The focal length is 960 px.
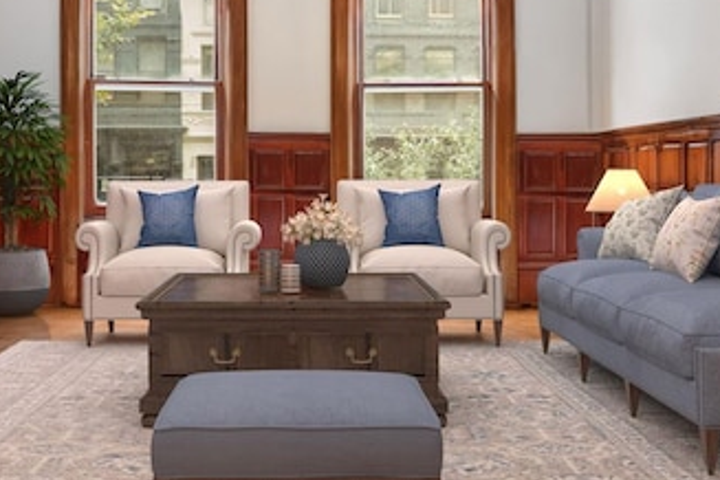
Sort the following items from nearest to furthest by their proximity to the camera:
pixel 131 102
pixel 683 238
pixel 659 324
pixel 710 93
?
1. pixel 659 324
2. pixel 683 238
3. pixel 710 93
4. pixel 131 102

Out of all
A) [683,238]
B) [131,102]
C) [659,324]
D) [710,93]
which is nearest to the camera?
[659,324]

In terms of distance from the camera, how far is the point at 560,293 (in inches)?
202

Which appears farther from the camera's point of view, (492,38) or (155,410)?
(492,38)

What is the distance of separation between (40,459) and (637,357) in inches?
92.8

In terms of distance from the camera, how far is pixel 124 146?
25.3 feet

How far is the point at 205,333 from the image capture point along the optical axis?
414 centimetres

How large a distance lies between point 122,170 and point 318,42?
1.89 metres

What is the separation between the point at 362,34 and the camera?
25.4 ft

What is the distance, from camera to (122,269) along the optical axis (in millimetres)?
5779

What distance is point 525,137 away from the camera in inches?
304

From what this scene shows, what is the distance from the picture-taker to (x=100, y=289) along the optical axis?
580cm

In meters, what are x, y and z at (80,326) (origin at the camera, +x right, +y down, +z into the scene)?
(-1.92, 0.59, 6.63)

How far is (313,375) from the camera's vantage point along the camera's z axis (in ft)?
10.1

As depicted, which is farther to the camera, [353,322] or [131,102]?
[131,102]

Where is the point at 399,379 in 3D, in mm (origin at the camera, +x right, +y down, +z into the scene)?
(124, 439, 3116)

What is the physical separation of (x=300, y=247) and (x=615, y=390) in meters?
1.66

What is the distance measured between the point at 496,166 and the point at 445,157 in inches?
16.4

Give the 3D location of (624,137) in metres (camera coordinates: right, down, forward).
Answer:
(1.94, -0.76, 7.11)

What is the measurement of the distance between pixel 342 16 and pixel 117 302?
3108mm

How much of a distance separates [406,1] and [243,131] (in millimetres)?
1695

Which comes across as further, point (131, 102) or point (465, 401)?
point (131, 102)

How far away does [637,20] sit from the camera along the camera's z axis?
6.86m
